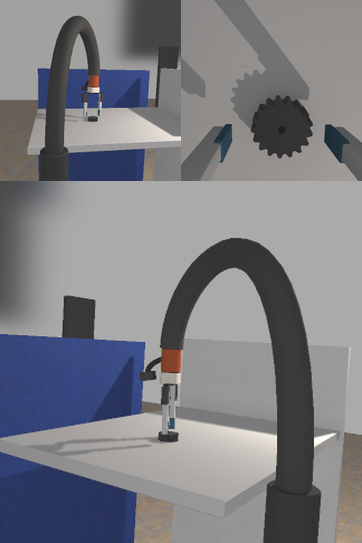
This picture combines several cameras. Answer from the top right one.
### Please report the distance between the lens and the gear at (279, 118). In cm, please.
13.7 cm

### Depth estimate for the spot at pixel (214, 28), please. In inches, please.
5.6 in

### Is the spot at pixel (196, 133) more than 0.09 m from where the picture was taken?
yes

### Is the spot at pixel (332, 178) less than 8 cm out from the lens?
no

